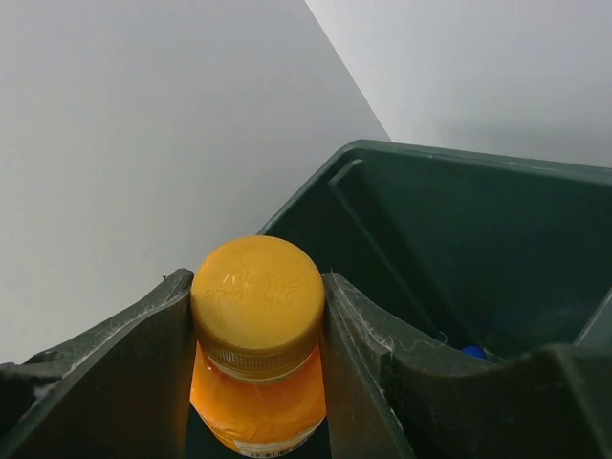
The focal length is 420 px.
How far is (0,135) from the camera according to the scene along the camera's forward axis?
14.43 inches

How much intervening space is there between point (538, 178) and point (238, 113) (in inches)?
12.16

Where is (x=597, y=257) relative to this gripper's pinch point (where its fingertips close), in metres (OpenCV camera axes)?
(0.192, -0.001, 0.117)

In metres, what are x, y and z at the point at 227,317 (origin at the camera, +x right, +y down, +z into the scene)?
(-0.022, 0.024, 0.112)

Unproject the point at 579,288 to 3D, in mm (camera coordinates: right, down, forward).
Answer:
(185, 40, 298)

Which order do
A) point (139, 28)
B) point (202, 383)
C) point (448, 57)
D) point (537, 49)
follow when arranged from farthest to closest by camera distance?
1. point (139, 28)
2. point (448, 57)
3. point (537, 49)
4. point (202, 383)

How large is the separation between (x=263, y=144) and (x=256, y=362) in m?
0.40

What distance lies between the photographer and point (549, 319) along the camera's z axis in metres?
0.36

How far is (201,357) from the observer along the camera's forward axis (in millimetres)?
130

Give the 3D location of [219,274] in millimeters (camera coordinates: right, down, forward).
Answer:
(-25, 13, 119)

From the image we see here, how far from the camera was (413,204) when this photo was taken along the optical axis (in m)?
0.38

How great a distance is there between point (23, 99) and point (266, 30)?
252mm

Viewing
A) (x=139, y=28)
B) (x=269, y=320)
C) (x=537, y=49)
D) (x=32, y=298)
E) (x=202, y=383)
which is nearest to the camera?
(x=269, y=320)

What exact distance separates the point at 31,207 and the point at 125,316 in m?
0.39

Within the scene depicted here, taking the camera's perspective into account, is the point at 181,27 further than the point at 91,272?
No

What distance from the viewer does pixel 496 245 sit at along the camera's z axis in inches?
13.19

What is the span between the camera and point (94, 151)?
40.7 cm

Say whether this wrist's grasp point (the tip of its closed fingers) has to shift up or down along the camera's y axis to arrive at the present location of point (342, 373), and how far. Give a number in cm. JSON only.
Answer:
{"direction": "down", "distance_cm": 1.8}

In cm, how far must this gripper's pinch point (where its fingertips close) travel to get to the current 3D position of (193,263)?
36.9

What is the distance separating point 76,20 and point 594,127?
44.0 centimetres

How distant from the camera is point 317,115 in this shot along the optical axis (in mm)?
497

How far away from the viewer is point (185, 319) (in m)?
0.12

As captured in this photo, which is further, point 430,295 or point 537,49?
point 430,295

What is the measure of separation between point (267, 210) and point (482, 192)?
27.2 centimetres

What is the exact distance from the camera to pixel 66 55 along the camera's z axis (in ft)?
1.21

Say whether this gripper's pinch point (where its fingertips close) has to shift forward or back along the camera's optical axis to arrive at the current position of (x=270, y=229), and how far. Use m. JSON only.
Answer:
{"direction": "forward", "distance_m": 0.238}

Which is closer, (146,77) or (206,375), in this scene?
(206,375)
